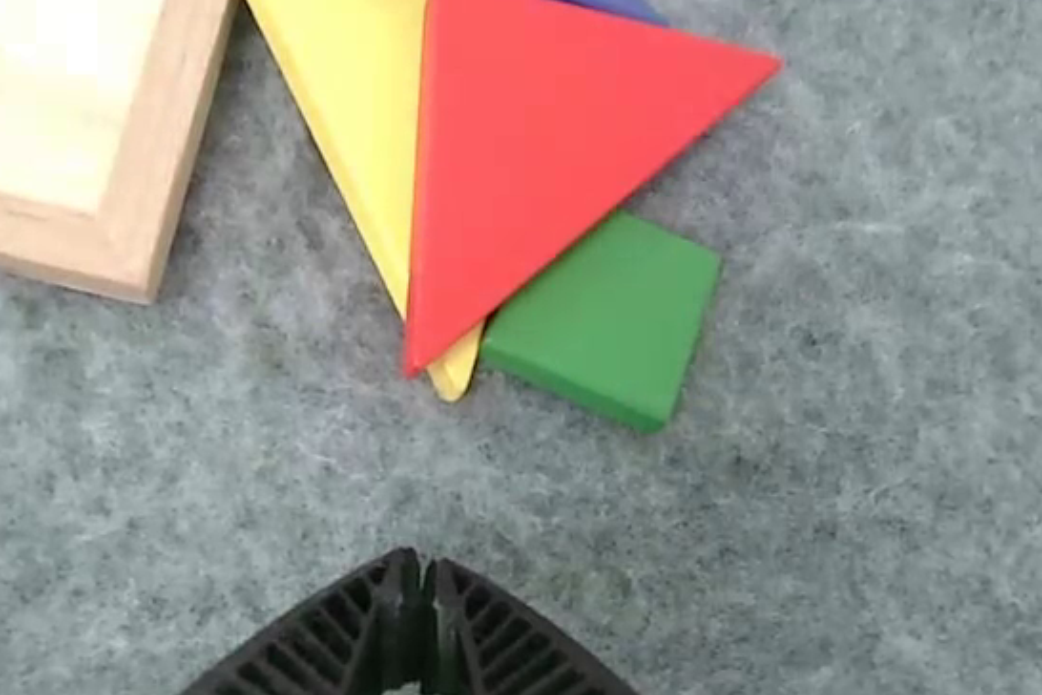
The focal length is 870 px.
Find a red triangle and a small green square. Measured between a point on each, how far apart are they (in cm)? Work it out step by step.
Red triangle: pixel (560, 105), depth ≈ 15.0 cm
Small green square: pixel (602, 331), depth ≈ 15.4 cm
Difference in the image plane ≈ 3.9 cm
Depth difference = 15.4 − 15.0 = 0.4 cm
Distance = √(difference in the image plane² + depth difference²) = √(3.9² + 0.4²) = 3.9 cm
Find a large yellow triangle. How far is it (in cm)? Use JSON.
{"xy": [342, 39], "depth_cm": 14.9}
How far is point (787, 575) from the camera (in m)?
0.161
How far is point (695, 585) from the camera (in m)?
0.158
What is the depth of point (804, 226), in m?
0.176
